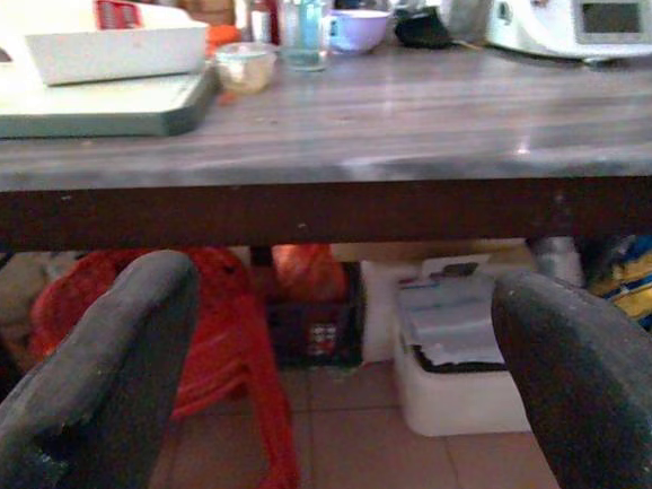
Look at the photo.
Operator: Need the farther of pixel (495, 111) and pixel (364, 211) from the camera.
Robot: pixel (495, 111)
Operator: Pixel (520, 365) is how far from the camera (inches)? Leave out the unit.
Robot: 3.6
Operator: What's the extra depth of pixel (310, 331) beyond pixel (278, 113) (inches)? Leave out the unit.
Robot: 22.3
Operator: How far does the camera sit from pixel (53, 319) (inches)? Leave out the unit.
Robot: 22.5
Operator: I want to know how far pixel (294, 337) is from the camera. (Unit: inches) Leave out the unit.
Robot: 40.8
